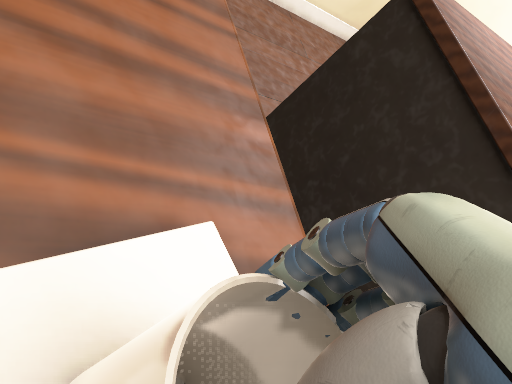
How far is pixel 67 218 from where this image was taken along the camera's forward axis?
0.870 feet

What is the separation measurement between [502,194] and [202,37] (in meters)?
0.742

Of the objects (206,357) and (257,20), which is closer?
(206,357)

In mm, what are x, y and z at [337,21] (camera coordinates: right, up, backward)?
(461, 965, -2763)

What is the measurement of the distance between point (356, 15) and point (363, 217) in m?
2.885

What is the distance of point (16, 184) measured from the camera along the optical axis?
0.256 meters

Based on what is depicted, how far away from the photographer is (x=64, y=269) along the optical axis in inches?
8.87

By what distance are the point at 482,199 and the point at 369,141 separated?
0.314m

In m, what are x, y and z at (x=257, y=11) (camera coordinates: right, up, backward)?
(0.007, 0.869, -2.349)

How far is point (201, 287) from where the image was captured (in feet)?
0.888

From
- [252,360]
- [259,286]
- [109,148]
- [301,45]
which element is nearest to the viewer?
[259,286]

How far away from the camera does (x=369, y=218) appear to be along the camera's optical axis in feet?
0.408

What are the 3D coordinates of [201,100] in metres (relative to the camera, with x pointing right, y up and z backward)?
(-0.044, 0.075, -0.398)

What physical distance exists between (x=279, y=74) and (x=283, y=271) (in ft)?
6.788

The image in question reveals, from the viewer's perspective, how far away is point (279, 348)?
7.61 inches

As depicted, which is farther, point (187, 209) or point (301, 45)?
point (301, 45)

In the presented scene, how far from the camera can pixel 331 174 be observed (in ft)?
4.183

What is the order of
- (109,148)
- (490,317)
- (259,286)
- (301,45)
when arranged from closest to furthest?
1. (490,317)
2. (259,286)
3. (109,148)
4. (301,45)

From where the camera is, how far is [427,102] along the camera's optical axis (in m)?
1.093

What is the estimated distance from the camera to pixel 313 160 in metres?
1.328

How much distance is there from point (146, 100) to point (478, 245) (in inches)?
12.17

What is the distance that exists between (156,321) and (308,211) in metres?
1.094

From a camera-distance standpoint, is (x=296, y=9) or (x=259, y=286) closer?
(x=259, y=286)
